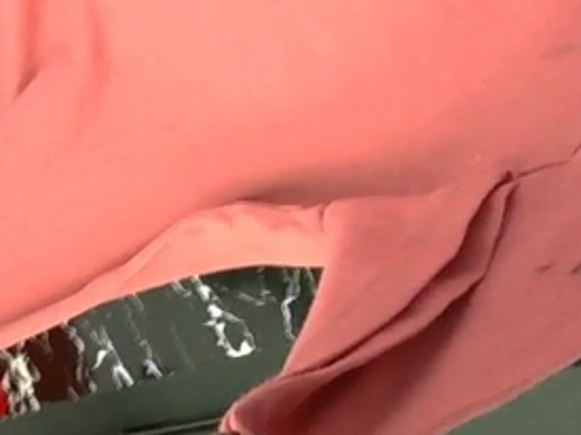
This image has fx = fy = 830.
I'd like the distance from the camera to point <267, 246>. Tell me briefly. Answer: Point <267, 246> sits 39.9 centimeters from the camera.
what is distance of point <499, 51> to the camera
Tell me briefly. Answer: The distance from the camera to point <499, 51> is 35.4 centimeters.
I want to know how far point <222, 11> is from the camera. Tell me briefly. Answer: The depth of point <222, 11> is 43.2 centimeters.
How much is the distance from point <267, 246> to point <370, 30>? Tell me briefly. Answer: distance from point <267, 246> to point <370, 30> is roughly 10.7 centimeters
Please compare point <370, 30> and point <125, 343> and say which is nearer to the camera. Tell me briefly. Answer: Depth-wise, of point <370, 30> and point <125, 343>, the nearer is point <370, 30>.
